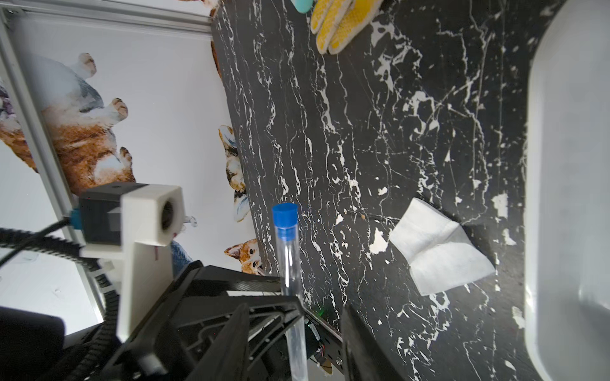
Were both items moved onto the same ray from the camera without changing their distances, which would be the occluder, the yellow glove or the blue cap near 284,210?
the blue cap
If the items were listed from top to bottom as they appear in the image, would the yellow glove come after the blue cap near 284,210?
no
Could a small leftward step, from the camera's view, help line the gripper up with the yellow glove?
no
